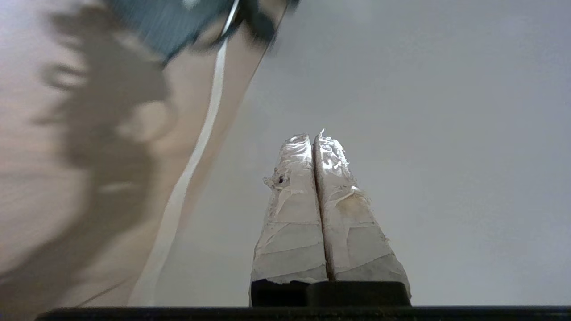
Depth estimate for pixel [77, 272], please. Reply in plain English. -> 60.3 cm or so.
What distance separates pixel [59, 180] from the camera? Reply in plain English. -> 49.0 cm or so.
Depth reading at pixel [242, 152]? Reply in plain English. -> About 62.5 cm.
